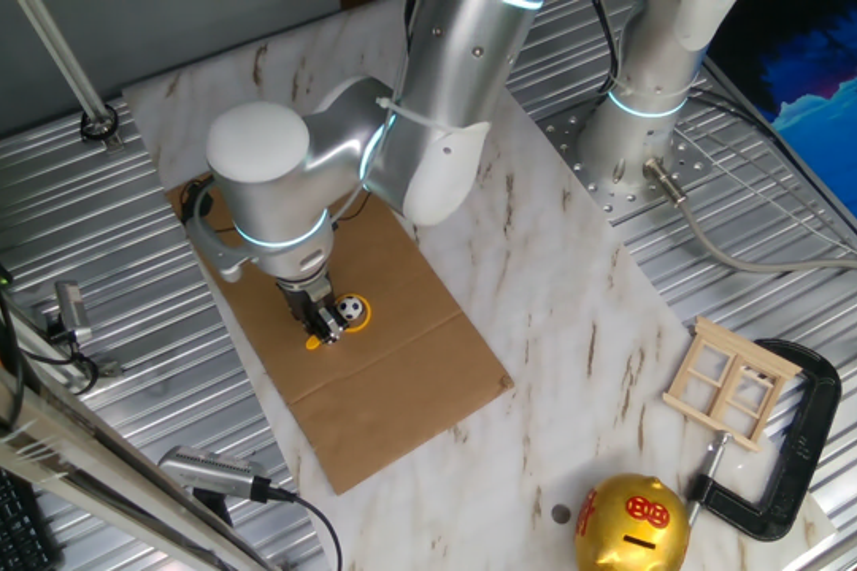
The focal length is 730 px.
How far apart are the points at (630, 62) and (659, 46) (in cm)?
5.5
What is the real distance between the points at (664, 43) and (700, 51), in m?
0.062
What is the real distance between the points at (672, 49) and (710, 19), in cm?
6.1
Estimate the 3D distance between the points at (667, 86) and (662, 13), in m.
0.123
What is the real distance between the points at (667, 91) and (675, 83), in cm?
1.6
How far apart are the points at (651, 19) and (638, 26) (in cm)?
3.0
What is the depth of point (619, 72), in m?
1.046
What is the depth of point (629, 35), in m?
1.001
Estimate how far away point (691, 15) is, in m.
0.893
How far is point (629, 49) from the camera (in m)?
1.007
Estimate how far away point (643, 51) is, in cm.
98.8
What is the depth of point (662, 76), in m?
1.007
